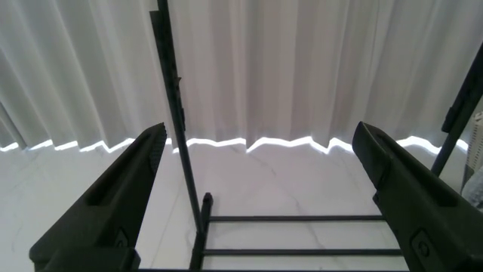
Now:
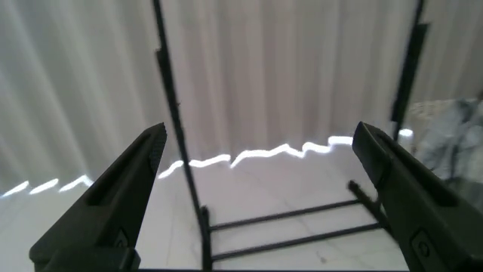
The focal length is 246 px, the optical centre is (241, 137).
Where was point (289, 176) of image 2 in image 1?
[308, 174]
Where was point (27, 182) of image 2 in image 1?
[50, 140]
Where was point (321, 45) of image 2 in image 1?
[370, 28]
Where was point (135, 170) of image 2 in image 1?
on the gripper
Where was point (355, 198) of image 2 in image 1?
[380, 214]
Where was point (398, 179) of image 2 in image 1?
on the gripper
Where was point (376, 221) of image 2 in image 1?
[400, 246]
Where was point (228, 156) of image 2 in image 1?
[244, 141]
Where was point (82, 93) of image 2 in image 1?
[103, 58]
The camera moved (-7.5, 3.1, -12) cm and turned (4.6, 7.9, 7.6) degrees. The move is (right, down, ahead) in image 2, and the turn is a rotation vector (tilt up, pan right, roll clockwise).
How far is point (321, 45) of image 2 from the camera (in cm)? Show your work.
In image 1: (370, 28)
Lens distortion: small
Corrected for the turn = (370, 28) rotated by (-4.6, -7.9, -7.6) degrees = (314, 44)
Shift in x = 314 - 321 = -7 px, too small to triangulate
Depth ≈ 130.0 cm
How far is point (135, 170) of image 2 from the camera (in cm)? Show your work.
In image 1: it moves with the camera, so can't triangulate
Depth ≈ 15.4 cm
